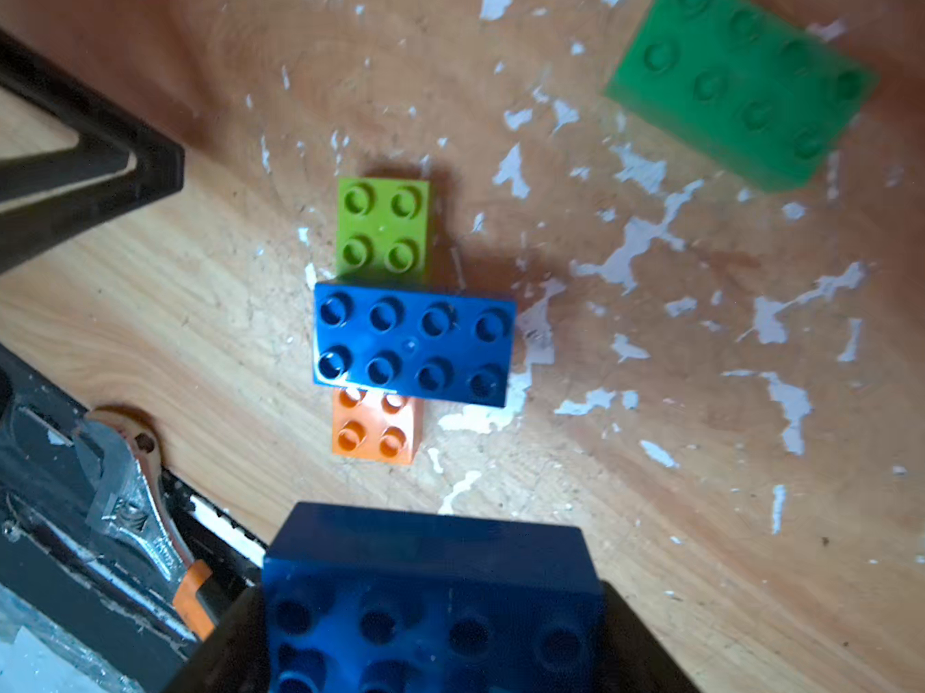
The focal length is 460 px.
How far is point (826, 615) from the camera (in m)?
0.177
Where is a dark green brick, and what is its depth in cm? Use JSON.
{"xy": [739, 78], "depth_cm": 13.1}
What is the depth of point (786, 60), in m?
0.128
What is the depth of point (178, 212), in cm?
19.0
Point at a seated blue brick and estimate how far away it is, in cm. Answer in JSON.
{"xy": [411, 344], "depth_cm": 14.2}
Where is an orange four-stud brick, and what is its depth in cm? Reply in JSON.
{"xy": [377, 430], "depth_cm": 17.2}
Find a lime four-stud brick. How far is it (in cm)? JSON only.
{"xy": [384, 228], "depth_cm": 15.8}
